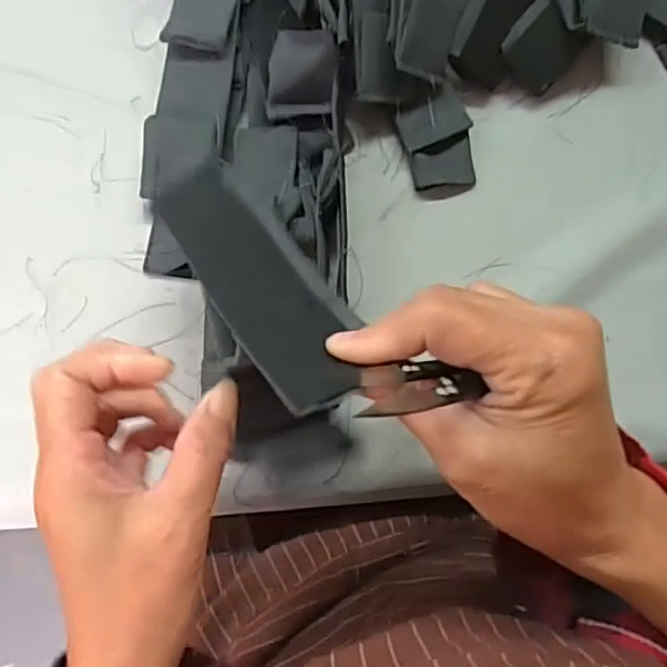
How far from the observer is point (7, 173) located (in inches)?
16.11

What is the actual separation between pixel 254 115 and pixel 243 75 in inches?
1.25

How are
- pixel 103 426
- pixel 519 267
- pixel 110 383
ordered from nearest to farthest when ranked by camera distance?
pixel 110 383 < pixel 103 426 < pixel 519 267

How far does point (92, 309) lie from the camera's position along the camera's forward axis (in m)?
0.389

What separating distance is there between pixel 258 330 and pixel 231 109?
0.227 m

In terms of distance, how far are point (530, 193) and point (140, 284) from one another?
0.259 m

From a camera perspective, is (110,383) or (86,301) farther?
(86,301)

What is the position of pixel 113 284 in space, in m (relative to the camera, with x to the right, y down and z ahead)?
(-0.138, -0.031, 0.393)

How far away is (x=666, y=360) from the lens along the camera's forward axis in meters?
0.391

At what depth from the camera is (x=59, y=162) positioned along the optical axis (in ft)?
1.349

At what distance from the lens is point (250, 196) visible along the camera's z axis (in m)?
0.376

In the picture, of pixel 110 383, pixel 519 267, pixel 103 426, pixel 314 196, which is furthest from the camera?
pixel 519 267

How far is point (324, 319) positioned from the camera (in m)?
0.241

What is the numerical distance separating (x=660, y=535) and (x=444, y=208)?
249mm

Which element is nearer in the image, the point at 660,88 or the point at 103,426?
the point at 103,426

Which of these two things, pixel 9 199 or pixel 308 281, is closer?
pixel 308 281

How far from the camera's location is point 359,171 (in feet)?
1.359

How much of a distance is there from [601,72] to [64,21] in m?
0.374

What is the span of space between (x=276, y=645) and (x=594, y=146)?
0.372m

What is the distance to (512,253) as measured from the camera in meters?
0.406

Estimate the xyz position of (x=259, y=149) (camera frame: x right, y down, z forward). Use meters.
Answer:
(-0.046, -0.116, 0.396)

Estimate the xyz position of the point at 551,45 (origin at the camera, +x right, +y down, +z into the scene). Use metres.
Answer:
(0.143, -0.189, 0.412)

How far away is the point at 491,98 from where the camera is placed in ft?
1.414
